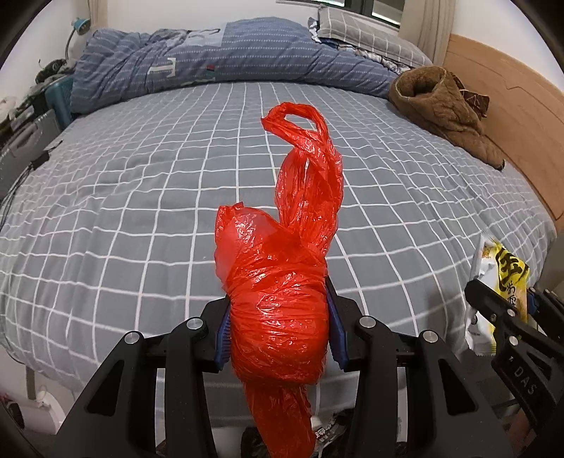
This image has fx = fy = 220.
Hey, which is nearer the camera, the spot at pixel [318, 348] or the spot at pixel [412, 328]?
Answer:
the spot at pixel [318, 348]
Can you tell if the spot at pixel [447, 292] is closer to the camera than the spot at pixel [247, 222]? Return a boolean.
Answer:
false
Of the spot at pixel [206, 319] and the spot at pixel [96, 222], which is a longer way from the camera?
Answer:
the spot at pixel [96, 222]
From this vantage point, how far off is the spot at pixel [179, 222]?
Answer:
221 millimetres
How much distance lies between the spot at pixel [179, 222] and the spot at pixel [96, 222], point to point?
Answer:
120 millimetres
